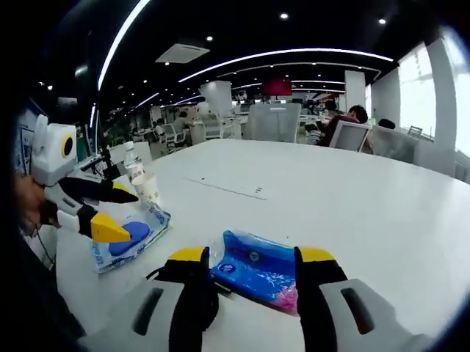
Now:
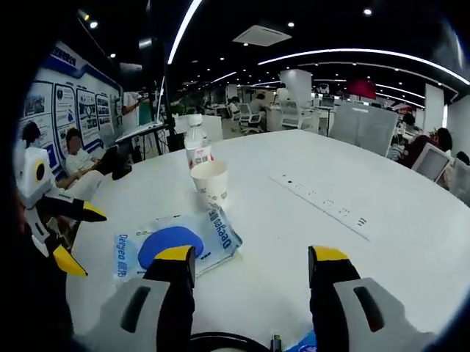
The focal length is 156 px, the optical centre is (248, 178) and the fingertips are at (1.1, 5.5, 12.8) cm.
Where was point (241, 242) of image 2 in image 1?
[170, 216]
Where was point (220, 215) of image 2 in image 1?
[156, 207]
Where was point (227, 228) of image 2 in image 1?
[161, 212]
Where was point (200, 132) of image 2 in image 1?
[134, 154]
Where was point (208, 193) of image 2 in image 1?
[145, 194]
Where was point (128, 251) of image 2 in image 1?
[101, 249]
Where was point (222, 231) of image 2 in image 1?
[158, 214]
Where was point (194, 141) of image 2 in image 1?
[131, 160]
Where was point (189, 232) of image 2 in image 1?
[140, 223]
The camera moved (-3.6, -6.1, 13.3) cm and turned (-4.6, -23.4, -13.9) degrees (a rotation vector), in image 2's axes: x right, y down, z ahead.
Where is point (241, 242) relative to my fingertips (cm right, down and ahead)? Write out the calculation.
Same point in image 1: (170, 216)
Lens distortion: significant, but it mostly cancels in the depth
Without the rotation = (170, 216) rotated by (4.6, 23.4, 13.9) degrees = (235, 189)
Shift in y = 189 − 242 = -53 px
Pixels from centre = 189 − 178 = 11 px
Depth = (focal length × move down − pixels from centre × move ahead) ÷ shift = (156 × (-6.1) − 11 × 13.3) ÷ (-53) = (-951.6 − 146.3) ÷ (-53) = -1097.9 ÷ (-53) = 20.7 cm
Right of the camera ≈ -1.1 cm
Down from the camera ≈ 9.1 cm
Offset = (right, down, depth) − fingertips = (-1.1, 9.1, 20.7) − (1.1, 5.5, 12.8) = (-2.2, 3.6, 7.9) cm
Would closing now pinch that exact spot? no
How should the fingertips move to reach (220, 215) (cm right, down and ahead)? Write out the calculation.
Same point in image 1: (156, 207)
Lens distortion: significant, but it mostly cancels in the depth
Without the rotation = (156, 207) rotated by (4.6, 23.4, 13.9) degrees = (226, 179)
Shift in y = 179 − 215 = -36 px
Pixels from centre = 179 − 178 = 1 px
Depth = (focal length × move down − pixels from centre × move ahead) ÷ shift = (156 × (-6.1) − 1 × 13.3) ÷ (-36) = (-951.6 − 13.3) ÷ (-36) = -964.9 ÷ (-36) = 26.8 cm
Right of the camera ≈ -5.0 cm
Down from the camera ≈ 6.5 cm
Offset = (right, down, depth) − fingertips = (-5.0, 6.5, 26.8) − (1.1, 5.5, 12.8) = (-6.1, 1.0, 14.0) cm
Would closing now pinch that exact spot? no
